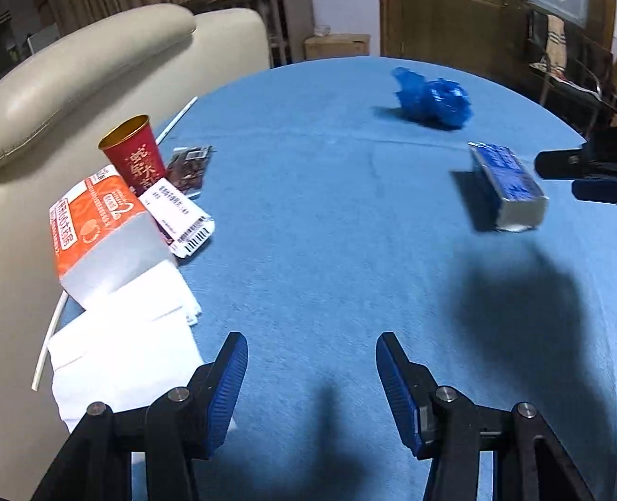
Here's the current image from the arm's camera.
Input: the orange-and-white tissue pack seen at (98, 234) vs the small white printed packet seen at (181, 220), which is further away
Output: small white printed packet
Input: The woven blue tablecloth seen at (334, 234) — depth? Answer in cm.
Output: 23.9
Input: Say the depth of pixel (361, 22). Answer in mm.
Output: 1837
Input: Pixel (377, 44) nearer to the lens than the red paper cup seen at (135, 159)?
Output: Nope.
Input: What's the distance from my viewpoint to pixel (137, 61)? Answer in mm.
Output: 348
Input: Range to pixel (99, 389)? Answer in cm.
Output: 14.2
